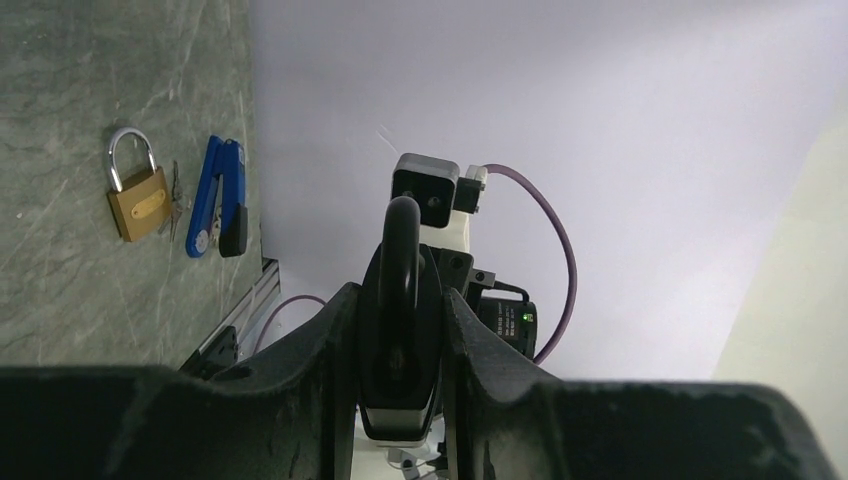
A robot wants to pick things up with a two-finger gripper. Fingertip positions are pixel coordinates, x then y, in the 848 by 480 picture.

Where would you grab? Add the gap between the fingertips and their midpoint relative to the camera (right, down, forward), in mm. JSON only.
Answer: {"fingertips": [[98, 204], [160, 164]], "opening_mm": 89, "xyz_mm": [-275, -57, 405]}

